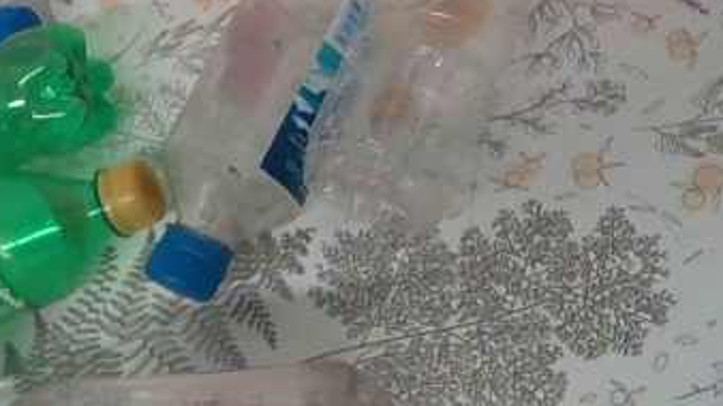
How wide should I open the fingers to get around the blue cap near (x=189, y=263) in meters?
0.029

distance from camera to the blue cap near (x=189, y=263) in meters?
0.333

